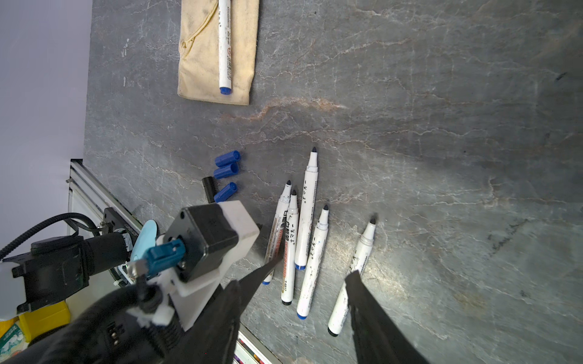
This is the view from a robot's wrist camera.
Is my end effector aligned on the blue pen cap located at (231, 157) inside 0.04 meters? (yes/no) no
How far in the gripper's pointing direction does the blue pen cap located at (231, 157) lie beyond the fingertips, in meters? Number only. 0.179
